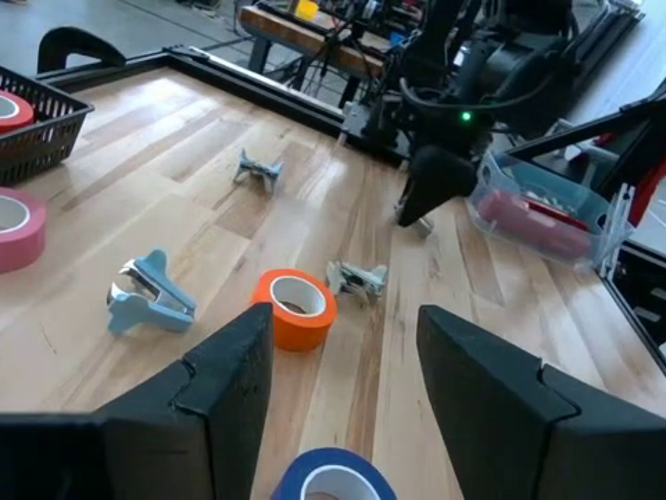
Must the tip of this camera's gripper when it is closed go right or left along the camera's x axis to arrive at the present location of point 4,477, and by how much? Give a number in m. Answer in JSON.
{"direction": "left", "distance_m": 0.030}

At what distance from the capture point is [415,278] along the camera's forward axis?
0.467 metres

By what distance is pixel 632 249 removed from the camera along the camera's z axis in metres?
0.696

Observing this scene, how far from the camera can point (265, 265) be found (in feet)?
1.270

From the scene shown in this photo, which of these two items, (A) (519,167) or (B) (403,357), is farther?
(A) (519,167)

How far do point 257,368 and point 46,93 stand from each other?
42.5 cm

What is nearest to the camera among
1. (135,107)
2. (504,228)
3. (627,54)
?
(135,107)

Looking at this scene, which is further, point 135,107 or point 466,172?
point 135,107

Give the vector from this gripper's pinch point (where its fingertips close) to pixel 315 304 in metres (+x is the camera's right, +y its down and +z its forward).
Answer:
(-0.017, 0.021, 0.225)

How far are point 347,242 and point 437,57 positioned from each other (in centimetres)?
34.0

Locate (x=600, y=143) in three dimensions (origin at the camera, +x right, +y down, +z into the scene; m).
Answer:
(0.428, -0.171, 0.743)

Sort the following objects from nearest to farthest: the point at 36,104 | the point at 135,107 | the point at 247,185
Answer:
the point at 36,104
the point at 247,185
the point at 135,107

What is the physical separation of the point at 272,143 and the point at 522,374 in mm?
596

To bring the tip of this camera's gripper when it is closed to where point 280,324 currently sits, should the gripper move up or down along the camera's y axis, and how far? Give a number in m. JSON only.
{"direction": "down", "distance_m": 0.031}

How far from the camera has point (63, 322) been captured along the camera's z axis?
262mm

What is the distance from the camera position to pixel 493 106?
41.0 centimetres

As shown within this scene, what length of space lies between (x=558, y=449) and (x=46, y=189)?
405 millimetres

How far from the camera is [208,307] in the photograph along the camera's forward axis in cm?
32.0

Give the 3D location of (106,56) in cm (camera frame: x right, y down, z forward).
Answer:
(-31.4, -26.8, 60.2)

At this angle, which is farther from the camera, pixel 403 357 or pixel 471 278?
pixel 471 278

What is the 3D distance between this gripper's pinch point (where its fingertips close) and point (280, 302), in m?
0.231

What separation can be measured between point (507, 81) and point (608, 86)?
4.107 metres

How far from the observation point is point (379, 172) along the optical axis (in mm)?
691

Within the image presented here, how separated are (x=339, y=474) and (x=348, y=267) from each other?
0.622ft

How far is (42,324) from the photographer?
0.255 m

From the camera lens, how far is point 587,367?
0.450m

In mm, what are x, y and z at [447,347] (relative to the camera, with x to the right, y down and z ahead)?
(23, 19, 90)
